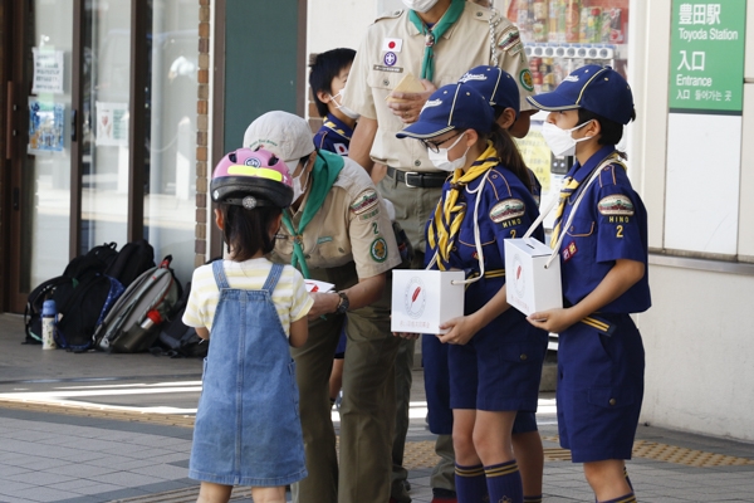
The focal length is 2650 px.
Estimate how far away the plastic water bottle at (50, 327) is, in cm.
1962.5
